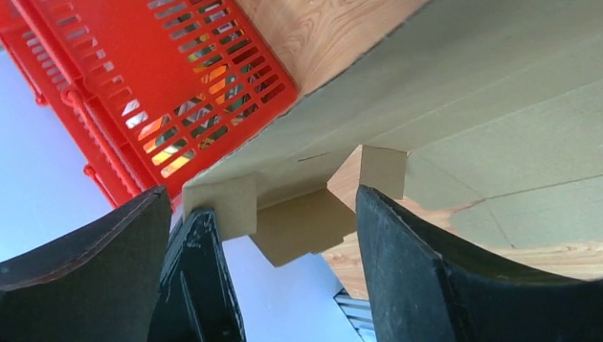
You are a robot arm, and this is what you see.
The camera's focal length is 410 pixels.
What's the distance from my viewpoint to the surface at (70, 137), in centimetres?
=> 67.0 cm.
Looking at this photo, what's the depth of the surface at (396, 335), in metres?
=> 0.109 m.
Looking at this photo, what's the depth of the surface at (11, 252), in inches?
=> 23.8 in.
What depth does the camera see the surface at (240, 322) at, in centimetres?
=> 23.8 cm.
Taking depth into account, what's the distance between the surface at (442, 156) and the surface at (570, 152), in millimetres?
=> 85 mm.
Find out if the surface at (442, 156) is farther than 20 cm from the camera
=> Yep.
